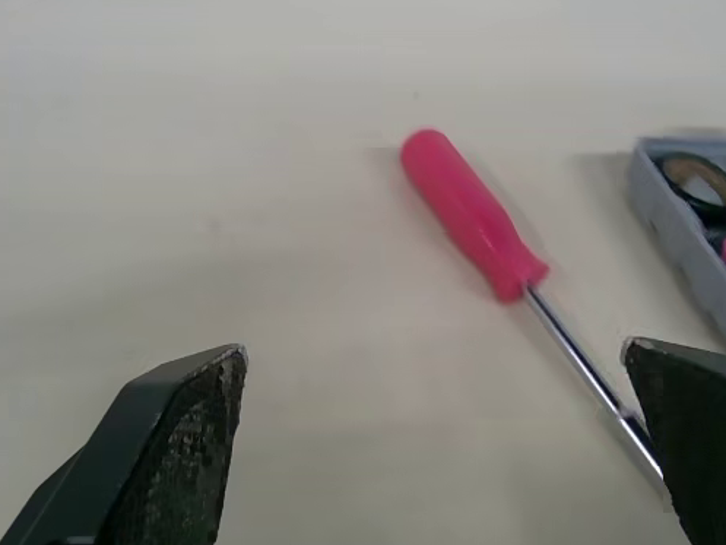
Pixel column 694, row 357 lies at roughly 8.3 cm from the camera.
Of pixel column 419, row 183 and pixel column 457, row 447, the camera is farther from pixel column 419, row 183.
Pixel column 234, row 398 and pixel column 604, row 195 sit about 19.9 cm from each other.
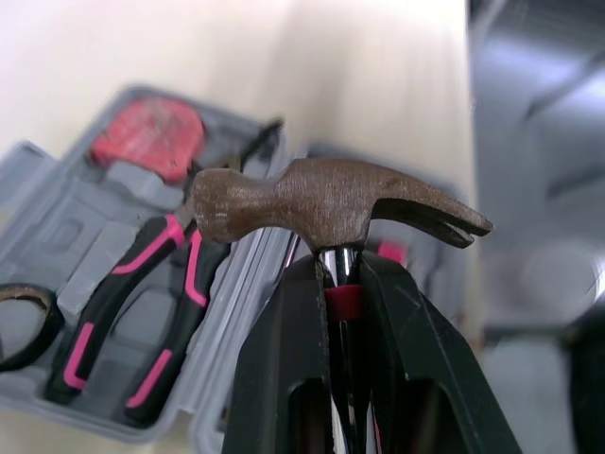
The hammer at column 332, row 204 lies at roughly 9.2 cm from the camera.
Of pixel column 327, row 150 and pixel column 224, row 389, the camera is farther from pixel column 327, row 150.
The hammer at column 332, row 204 and pixel column 327, row 150 sit about 16.2 cm from each other.
